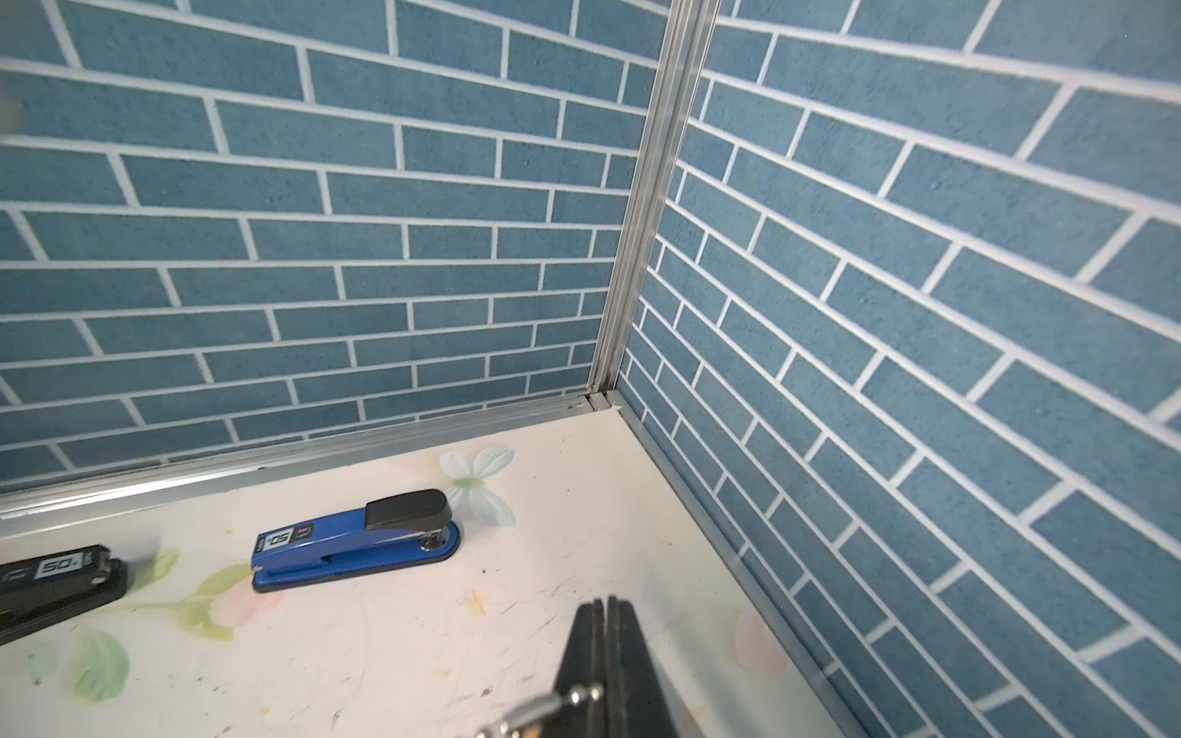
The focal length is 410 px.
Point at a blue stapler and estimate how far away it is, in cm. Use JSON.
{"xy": [395, 534], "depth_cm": 35.7}
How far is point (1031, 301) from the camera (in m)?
0.24
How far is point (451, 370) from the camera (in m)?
0.54
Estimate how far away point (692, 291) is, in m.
0.49
